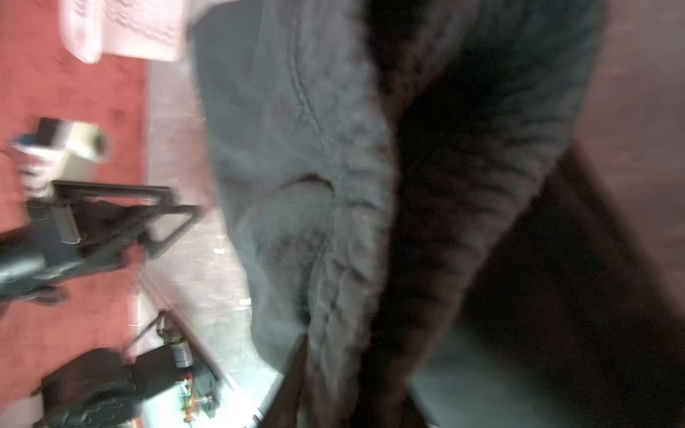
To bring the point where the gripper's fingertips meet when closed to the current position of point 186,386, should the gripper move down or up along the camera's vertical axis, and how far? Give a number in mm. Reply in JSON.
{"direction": "down", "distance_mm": 209}

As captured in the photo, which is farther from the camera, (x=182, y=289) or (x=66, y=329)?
(x=66, y=329)

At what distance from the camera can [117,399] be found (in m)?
0.282

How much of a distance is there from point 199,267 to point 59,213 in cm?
21.4

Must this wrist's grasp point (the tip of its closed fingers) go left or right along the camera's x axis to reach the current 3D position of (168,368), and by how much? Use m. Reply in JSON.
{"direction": "left", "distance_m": 0.240}

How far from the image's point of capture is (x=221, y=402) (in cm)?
34.2

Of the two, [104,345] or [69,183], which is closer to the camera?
[69,183]

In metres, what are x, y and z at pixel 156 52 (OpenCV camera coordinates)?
(-0.267, -0.215, 0.354)

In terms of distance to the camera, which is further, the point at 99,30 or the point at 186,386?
the point at 186,386

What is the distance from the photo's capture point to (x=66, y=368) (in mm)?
294

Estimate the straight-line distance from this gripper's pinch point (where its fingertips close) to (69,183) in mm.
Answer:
236

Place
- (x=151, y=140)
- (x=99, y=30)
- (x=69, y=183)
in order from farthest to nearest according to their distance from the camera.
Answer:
1. (x=151, y=140)
2. (x=99, y=30)
3. (x=69, y=183)

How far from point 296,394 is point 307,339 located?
23 mm

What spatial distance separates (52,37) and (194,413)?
65.1cm

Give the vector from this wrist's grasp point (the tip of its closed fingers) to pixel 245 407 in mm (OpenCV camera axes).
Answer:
(-116, 187, 210)

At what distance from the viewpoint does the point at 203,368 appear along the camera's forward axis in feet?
1.168

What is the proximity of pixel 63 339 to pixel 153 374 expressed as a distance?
393mm

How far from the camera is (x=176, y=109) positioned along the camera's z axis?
1.336 ft

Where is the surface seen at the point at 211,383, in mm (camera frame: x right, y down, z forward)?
(-183, 238, 347)

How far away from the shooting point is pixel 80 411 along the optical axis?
0.855 ft

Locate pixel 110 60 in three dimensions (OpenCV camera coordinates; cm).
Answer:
(-46.1, -28.0, 48.6)

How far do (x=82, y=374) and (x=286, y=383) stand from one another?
1.286 feet

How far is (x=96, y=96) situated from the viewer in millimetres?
480

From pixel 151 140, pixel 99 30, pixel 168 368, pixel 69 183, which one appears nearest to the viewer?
pixel 69 183

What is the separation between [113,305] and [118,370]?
384mm

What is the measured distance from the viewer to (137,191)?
0.677ft

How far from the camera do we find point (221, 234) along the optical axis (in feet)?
1.075
